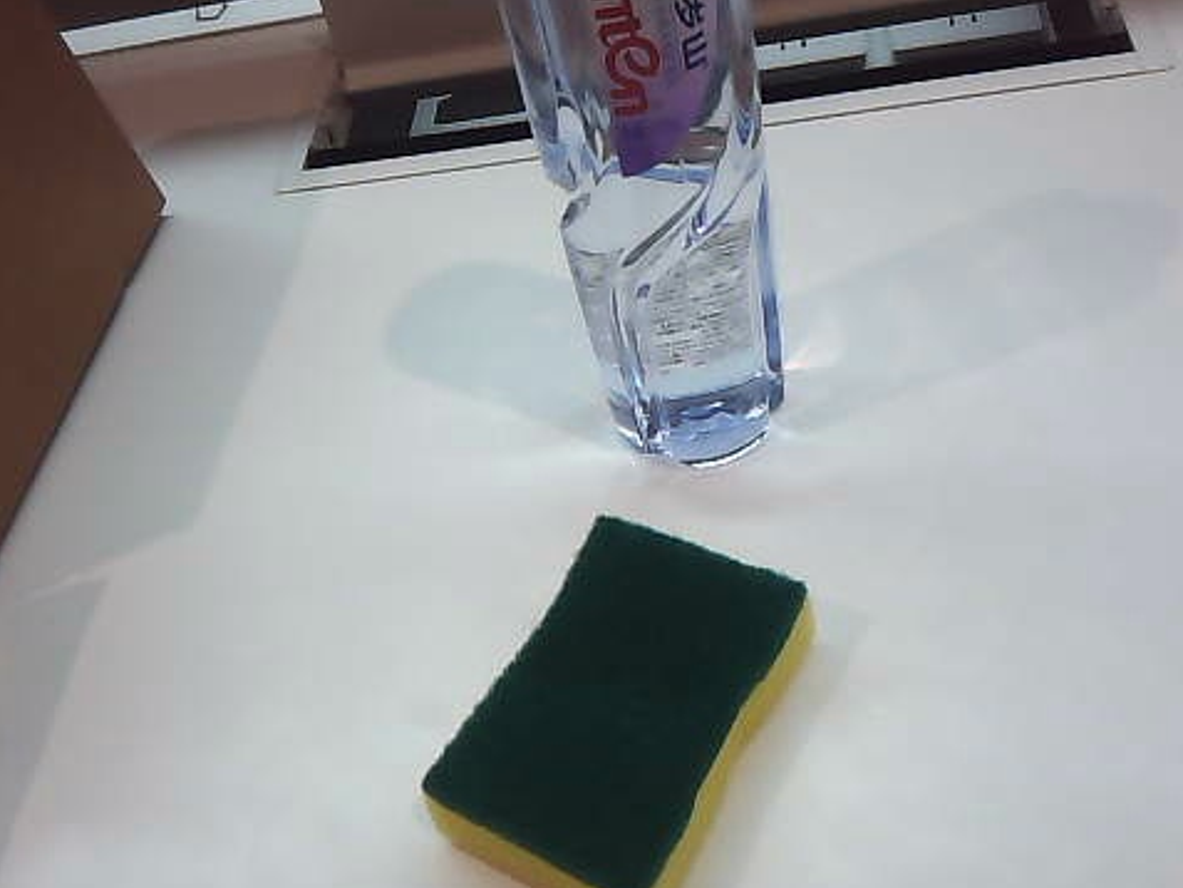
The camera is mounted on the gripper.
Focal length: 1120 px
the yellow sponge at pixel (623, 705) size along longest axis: 11 cm
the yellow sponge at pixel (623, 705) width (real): 7 cm
